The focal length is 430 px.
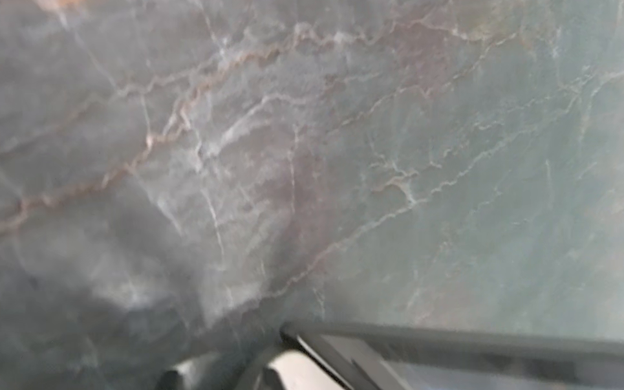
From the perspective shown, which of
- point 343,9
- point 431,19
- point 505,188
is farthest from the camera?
point 505,188

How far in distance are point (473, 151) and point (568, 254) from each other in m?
0.11

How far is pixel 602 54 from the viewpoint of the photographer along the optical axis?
246mm

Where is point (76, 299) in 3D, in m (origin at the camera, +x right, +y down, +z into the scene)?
(-0.045, 0.019, 0.077)

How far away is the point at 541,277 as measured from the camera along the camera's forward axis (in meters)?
0.23

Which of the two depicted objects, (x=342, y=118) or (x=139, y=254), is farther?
(x=342, y=118)

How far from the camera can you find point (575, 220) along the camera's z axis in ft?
0.82

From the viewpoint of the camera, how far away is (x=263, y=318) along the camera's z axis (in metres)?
0.11

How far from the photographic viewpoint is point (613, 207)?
0.948 feet

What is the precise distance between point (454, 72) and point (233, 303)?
0.347 ft

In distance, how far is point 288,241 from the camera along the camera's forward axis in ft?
0.37

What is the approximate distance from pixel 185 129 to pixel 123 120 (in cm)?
1.4

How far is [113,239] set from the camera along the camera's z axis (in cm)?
8.0

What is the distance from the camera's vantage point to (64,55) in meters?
0.07

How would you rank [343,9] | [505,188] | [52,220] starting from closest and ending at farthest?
[52,220] → [343,9] → [505,188]

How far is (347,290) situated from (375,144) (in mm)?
40

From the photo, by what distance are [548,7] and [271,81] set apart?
151 mm

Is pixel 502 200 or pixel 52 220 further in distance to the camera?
pixel 502 200

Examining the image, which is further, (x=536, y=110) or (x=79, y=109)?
(x=536, y=110)

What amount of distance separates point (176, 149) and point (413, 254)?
0.10m

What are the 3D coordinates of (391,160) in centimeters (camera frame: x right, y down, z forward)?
(2.2, -1.1, 14.0)

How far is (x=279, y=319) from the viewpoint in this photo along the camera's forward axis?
11.6cm

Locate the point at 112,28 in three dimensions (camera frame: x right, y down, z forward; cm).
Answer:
(-3.8, -2.9, 7.3)
